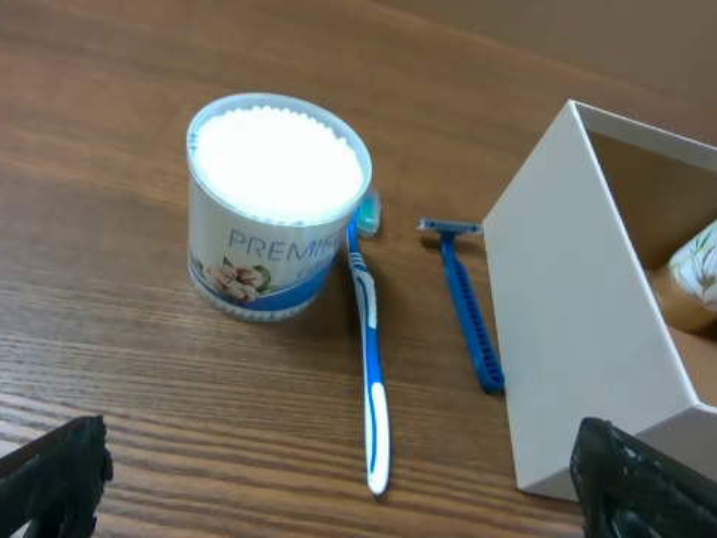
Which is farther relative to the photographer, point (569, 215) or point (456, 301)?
point (456, 301)

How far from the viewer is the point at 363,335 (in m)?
0.252

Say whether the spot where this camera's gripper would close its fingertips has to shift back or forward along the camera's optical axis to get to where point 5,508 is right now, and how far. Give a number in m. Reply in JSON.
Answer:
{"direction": "back", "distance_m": 0.029}

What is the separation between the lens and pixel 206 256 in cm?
21.8

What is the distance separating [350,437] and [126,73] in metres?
0.297

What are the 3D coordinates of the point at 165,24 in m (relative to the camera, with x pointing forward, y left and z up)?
(0.396, 0.161, 0.203)

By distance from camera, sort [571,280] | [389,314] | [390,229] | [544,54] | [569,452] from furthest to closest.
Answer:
[544,54]
[390,229]
[389,314]
[571,280]
[569,452]

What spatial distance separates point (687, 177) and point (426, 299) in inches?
7.08

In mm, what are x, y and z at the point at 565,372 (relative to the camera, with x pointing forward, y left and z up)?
(218, -92, -46)

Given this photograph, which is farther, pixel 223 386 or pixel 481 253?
pixel 481 253

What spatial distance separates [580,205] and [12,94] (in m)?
0.341

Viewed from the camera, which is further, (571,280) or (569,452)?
(571,280)

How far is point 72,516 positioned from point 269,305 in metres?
0.157

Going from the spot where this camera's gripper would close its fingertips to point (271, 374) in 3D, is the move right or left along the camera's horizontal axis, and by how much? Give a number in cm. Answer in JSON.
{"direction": "left", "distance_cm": 3.8}

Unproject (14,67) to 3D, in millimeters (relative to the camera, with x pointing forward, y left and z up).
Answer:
(313, 229, 134)

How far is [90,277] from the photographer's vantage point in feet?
0.776

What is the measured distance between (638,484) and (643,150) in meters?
0.270

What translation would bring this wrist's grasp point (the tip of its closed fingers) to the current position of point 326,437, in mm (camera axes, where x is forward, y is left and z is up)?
(127, 11, -43)

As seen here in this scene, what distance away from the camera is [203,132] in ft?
0.660

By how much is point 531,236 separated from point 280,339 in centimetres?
15.1

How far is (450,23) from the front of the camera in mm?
563

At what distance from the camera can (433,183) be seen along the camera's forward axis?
365 millimetres

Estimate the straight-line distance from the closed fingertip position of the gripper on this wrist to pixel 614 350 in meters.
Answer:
0.141

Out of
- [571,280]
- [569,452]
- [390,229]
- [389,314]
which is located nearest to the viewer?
[569,452]

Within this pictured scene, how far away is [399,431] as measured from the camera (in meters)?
0.235

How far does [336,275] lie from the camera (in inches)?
11.09

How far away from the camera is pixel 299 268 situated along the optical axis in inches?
8.58
